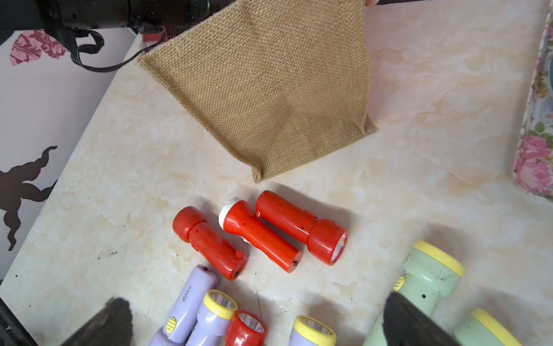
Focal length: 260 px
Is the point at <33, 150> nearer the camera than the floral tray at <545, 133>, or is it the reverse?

The floral tray at <545, 133>

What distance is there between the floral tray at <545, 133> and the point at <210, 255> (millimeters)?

~418 mm

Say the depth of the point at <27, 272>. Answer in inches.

~20.3 in

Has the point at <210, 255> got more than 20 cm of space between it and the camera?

Yes

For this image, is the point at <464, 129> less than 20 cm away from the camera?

No

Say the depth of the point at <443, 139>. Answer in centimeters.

~34.4 cm

